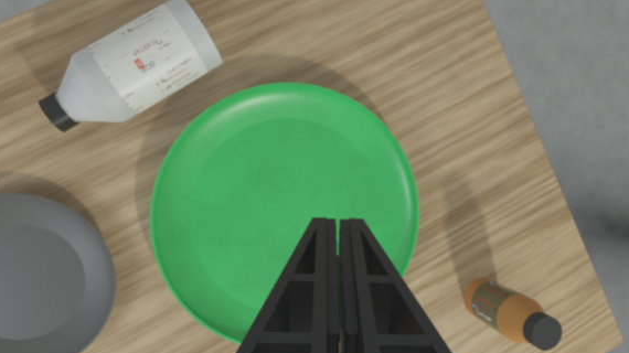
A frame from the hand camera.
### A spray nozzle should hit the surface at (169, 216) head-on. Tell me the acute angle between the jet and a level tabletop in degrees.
65 deg

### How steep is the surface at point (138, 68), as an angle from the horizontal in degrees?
16 deg

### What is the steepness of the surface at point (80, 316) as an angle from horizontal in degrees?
22 deg

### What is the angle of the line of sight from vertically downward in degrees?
11 deg

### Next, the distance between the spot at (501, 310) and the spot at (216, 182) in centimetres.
29.1cm

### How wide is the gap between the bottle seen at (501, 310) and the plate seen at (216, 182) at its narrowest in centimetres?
8.3cm

